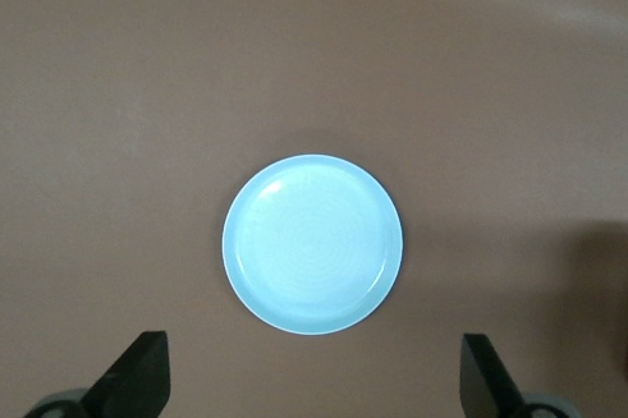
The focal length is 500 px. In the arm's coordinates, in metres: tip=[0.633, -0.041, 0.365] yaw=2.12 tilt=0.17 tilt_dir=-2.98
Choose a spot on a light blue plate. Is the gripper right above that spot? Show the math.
Light blue plate: at (311, 238)
Going straight down, the gripper lands at: (314, 258)
Offset right in the image: about -0.003 m
Offset up in the image: about 0.020 m
Image right, in the arm's axes = (cos(yaw), sin(yaw)) = (cos(2.12), sin(2.12)) = (-0.522, 0.853)
Image up, in the arm's axes = (-sin(yaw), cos(yaw)) = (-0.853, -0.522)
Move = offset right * image right + offset up * image up = -0.003 * (-0.522, 0.853) + 0.020 * (-0.853, -0.522) = (-0.015, -0.013) m
Goal = tip + move = (0.633, -0.041) + (-0.015, -0.013) = (0.618, -0.054) m
Distance to move = sqrt((-0.015)^2 + (-0.013)^2) = 0.01985 m
Lined up (within 0.02 m)? 0.01985 < 0.02, so yes
